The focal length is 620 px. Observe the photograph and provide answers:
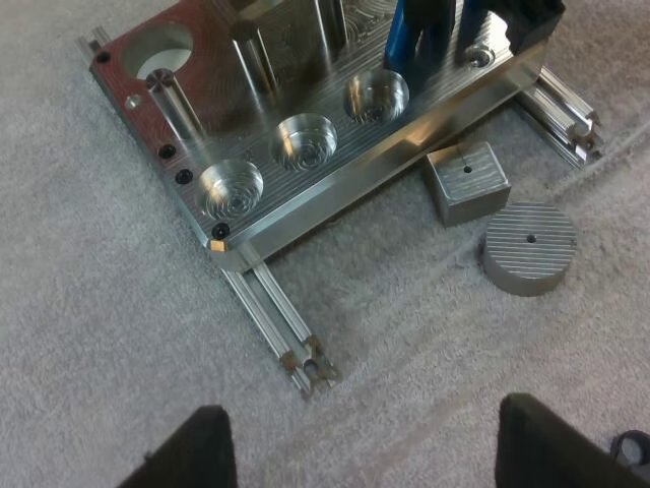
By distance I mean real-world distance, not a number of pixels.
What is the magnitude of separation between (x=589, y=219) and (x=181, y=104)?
0.254 meters

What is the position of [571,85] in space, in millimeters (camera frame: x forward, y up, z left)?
(426, 116, -160)

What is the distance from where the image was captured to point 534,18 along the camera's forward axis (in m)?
0.243

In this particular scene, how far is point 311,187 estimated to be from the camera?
0.354 metres

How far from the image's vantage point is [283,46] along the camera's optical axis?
399mm

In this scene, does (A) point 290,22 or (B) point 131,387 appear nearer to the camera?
(B) point 131,387

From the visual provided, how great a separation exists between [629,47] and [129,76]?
34.1cm

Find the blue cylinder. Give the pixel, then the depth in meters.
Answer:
[407,36], 0.364 meters

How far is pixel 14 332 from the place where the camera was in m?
0.401

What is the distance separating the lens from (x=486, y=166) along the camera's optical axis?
37.5 centimetres

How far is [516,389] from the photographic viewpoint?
0.347 m

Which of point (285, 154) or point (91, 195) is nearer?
point (285, 154)

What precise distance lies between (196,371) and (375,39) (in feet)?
0.767

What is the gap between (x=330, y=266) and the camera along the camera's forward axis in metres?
0.393

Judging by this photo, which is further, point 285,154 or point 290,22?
point 290,22

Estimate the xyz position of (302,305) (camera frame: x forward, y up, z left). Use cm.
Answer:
(38.4, -3.1, 2.2)

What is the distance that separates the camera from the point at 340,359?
0.366m

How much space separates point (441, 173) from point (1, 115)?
13.62 inches
